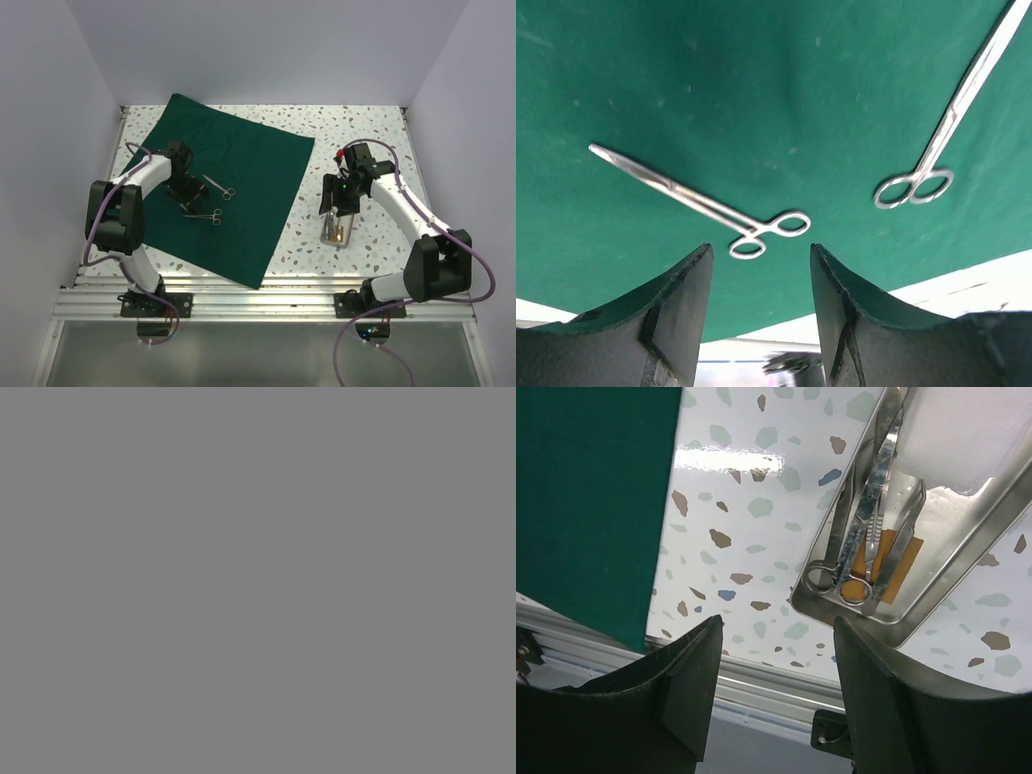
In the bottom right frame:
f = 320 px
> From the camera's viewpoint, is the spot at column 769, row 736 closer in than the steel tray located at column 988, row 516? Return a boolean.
False
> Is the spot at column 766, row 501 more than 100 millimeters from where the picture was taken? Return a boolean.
True
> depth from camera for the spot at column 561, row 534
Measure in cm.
30.3 centimeters, roughly.
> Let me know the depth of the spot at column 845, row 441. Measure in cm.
Around 18.5 centimeters.
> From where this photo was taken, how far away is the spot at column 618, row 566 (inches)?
Roughly 12.0 inches from the viewpoint.
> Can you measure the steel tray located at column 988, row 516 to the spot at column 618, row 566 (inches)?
That's roughly 12.0 inches.
